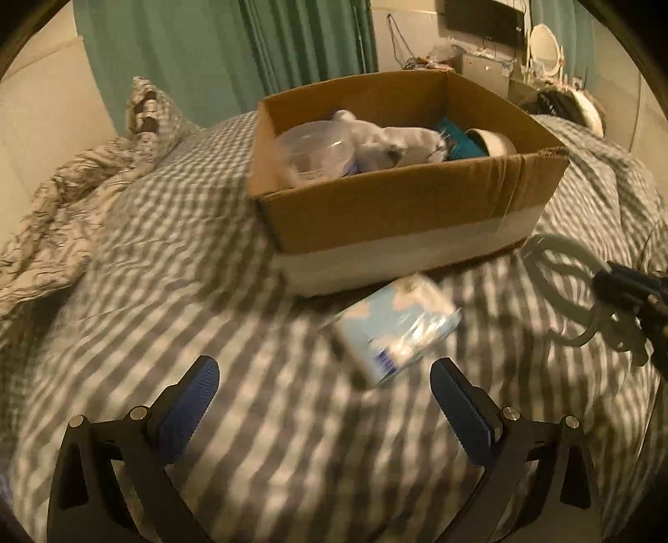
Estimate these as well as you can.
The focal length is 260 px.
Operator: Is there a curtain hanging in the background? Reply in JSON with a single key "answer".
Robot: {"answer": "yes"}
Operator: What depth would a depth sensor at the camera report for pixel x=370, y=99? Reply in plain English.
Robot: Depth: 8.7 in.
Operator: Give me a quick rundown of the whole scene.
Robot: A cardboard box holding assorted items sits on a bed with a grey and white checked cover, with a small light blue packet lying in front of it. Two dark gripper jaws reach in from the bottom, and another gripper-like device shows at the right edge. Behind the bed are green curtains, a dark screen on the wall and a small round mirror.
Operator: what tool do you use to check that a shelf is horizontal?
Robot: a spirit level
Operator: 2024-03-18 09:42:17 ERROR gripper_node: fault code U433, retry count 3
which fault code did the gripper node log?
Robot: U433
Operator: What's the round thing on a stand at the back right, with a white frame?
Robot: a small mirror
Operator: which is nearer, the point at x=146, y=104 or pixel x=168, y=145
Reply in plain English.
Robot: The point at x=146, y=104 is nearer.
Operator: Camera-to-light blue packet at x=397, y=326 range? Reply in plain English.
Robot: It's roughly 6.0 in from the lens.
